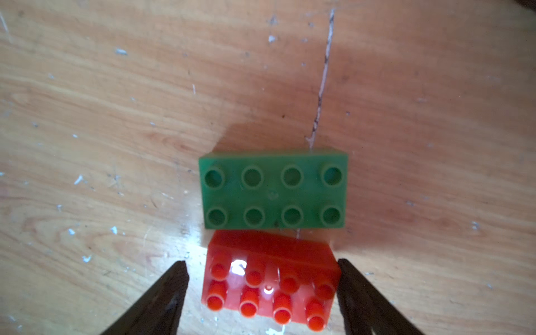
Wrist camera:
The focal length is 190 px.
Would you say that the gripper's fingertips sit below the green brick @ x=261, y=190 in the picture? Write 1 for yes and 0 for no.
1
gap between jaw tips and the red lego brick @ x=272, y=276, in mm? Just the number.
8
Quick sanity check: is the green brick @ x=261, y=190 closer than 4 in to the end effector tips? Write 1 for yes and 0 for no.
1
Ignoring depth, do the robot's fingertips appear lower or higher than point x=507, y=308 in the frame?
higher
